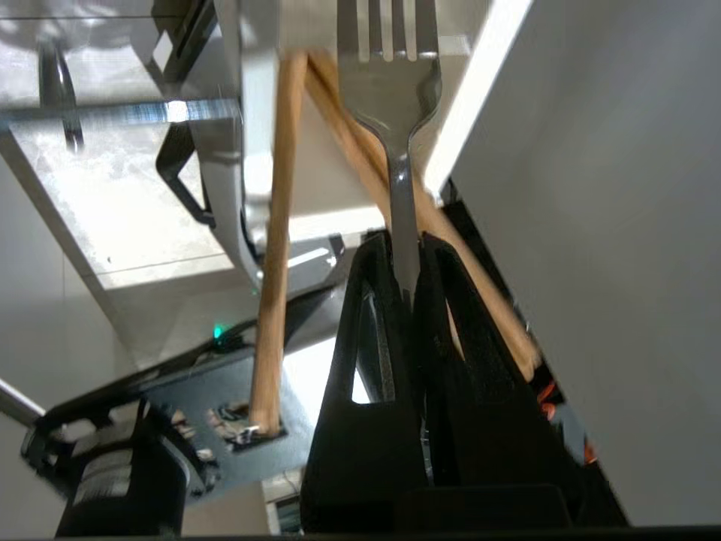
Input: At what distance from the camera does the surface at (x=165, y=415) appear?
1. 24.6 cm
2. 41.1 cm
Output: 2. 41.1 cm
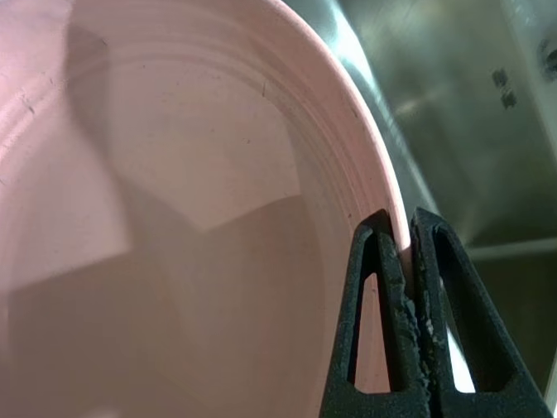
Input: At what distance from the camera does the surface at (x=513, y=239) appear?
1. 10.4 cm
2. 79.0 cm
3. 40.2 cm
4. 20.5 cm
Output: 2. 79.0 cm
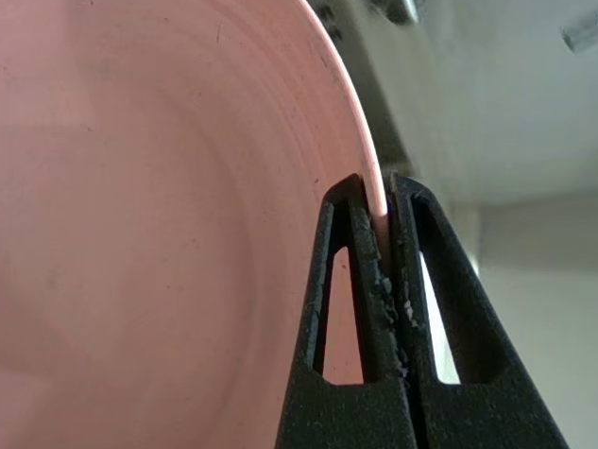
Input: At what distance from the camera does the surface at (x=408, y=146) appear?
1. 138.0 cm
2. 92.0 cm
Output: 2. 92.0 cm
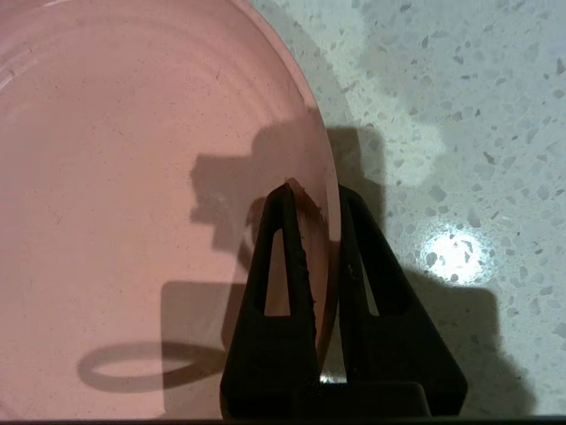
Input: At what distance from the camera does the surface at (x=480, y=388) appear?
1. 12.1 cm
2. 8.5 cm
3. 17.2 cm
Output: 1. 12.1 cm
